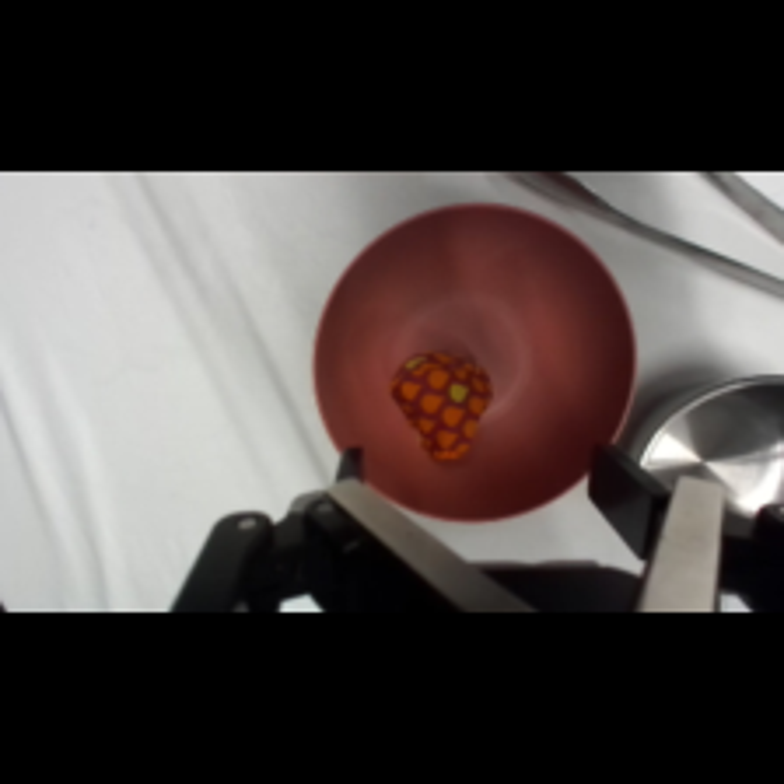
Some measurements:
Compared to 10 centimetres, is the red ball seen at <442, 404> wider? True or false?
false
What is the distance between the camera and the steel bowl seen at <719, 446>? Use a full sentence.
Relative to the camera, the steel bowl seen at <719, 446> sits at a depth of 278 millimetres.
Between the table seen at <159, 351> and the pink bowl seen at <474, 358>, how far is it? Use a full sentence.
A straight line from the pink bowl seen at <474, 358> to the table seen at <159, 351> would be 226 millimetres long.
